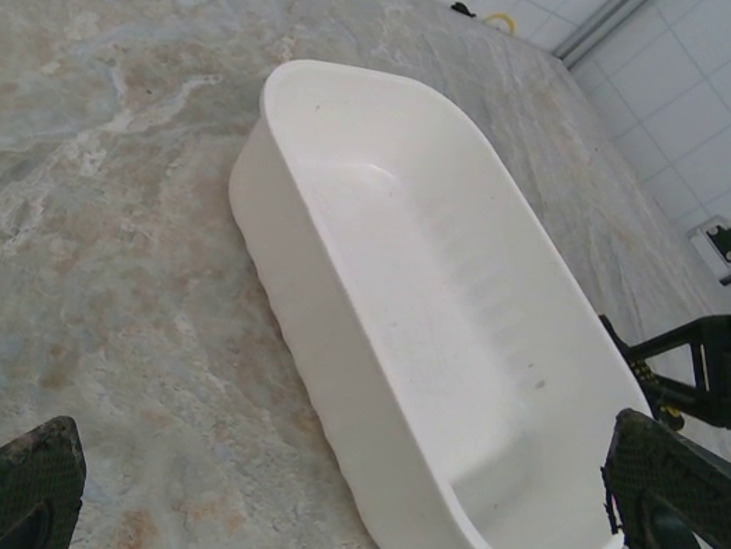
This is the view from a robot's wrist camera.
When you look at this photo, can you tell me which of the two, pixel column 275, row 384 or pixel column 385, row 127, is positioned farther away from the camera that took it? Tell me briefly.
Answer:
Farther: pixel column 385, row 127
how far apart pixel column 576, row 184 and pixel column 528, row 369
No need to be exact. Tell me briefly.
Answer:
Best guess: 0.31 metres.
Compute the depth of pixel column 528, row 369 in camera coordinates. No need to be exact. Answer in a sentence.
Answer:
It's 0.32 metres away.
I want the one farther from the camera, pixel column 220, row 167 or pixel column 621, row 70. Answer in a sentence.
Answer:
That would be pixel column 621, row 70.
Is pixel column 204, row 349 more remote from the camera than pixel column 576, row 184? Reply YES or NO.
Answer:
NO
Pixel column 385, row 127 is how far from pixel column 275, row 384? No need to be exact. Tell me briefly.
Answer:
Best guess: 0.17 metres.
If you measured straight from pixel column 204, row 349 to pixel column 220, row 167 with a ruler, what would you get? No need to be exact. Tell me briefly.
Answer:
Just about 0.10 metres.
